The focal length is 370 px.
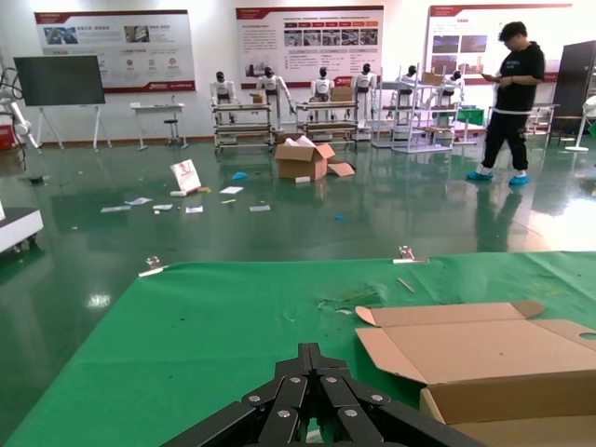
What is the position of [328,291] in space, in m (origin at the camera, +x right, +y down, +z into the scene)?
(0.064, 0.137, 0.712)

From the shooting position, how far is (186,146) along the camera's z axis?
6049 millimetres

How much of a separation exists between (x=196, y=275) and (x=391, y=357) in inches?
17.87

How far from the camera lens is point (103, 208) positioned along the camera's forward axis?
3.494 meters

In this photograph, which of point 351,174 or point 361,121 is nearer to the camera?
point 351,174

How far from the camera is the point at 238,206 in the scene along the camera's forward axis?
3.533m

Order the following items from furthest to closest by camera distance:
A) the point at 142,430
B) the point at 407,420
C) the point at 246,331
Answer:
the point at 246,331
the point at 142,430
the point at 407,420

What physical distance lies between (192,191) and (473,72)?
4.790 m

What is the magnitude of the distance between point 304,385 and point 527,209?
3.777 m

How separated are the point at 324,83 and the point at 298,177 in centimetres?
202.2

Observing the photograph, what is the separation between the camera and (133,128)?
19.817 ft

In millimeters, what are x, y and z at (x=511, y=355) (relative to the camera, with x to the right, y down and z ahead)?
(293, 181, 490)

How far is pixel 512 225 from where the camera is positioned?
2.952m

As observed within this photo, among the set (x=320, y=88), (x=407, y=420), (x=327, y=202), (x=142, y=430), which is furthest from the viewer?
(x=320, y=88)

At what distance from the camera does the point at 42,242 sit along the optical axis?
9.024ft

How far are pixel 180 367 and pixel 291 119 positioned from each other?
5.557 metres

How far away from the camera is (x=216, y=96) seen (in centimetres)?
553.5

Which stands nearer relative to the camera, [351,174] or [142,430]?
[142,430]

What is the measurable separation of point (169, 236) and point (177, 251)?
31.0 centimetres

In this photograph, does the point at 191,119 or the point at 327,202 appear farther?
the point at 191,119

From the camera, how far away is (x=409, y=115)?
5.433 m

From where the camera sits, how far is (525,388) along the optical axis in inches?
16.15

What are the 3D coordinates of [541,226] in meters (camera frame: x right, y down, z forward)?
(1.966, 0.040, 2.891)
